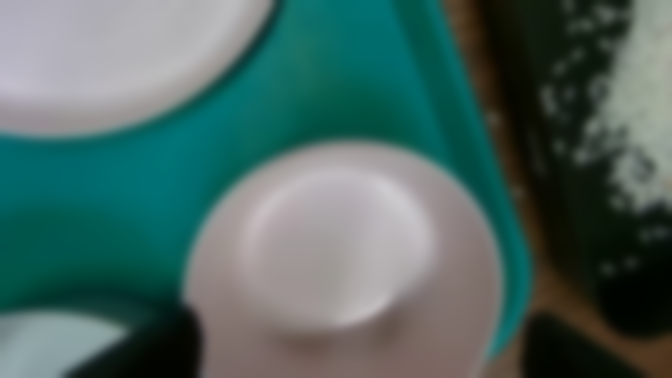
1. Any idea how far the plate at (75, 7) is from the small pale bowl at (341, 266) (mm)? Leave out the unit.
161
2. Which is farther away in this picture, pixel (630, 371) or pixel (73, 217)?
pixel (73, 217)
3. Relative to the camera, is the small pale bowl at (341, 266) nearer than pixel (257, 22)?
no
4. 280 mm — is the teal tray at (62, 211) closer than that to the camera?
yes
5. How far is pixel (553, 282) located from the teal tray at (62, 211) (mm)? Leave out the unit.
238
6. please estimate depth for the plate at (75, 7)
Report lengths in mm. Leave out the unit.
190
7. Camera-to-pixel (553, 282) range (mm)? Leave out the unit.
226
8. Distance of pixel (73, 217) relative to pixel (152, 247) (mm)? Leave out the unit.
36
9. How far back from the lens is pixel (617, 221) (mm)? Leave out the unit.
221
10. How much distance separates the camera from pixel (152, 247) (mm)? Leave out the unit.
207
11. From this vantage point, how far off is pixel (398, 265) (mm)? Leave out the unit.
214
